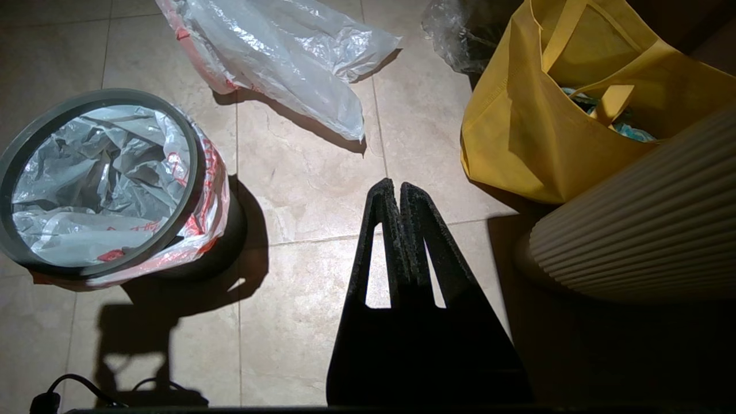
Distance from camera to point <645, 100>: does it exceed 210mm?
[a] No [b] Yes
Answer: b
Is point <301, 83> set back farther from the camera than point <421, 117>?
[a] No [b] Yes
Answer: a
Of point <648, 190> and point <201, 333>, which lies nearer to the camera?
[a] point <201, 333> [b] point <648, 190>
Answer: b
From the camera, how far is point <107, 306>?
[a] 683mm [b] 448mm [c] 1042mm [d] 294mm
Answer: a
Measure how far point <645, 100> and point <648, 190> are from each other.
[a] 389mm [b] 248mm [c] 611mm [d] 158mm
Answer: b
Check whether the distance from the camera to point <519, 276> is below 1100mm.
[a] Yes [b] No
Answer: a
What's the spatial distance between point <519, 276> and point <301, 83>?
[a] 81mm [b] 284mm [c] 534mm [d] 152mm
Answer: c
